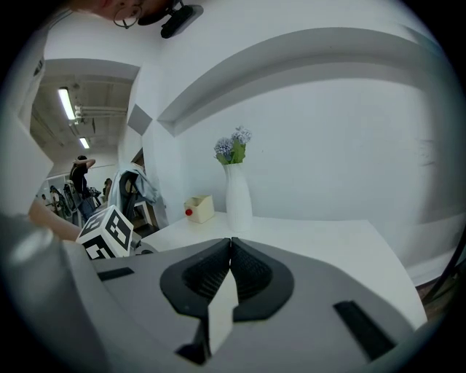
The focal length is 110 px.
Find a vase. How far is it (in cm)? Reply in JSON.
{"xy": [238, 198], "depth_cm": 36.6}
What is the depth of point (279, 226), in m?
0.373
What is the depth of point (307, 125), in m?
0.394
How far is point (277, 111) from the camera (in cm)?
44.8
